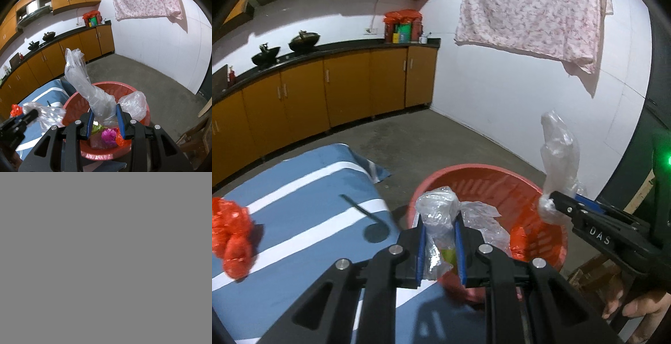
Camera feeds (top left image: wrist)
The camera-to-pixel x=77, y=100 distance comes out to twenty-nine centimetres.
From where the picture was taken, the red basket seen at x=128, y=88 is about twenty-nine centimetres away.
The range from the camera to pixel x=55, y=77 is one hundred forty-six centimetres.
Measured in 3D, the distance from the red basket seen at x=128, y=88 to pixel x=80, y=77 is twenty-four centimetres.
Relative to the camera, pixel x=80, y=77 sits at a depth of eight centimetres.
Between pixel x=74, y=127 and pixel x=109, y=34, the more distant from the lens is pixel x=109, y=34.
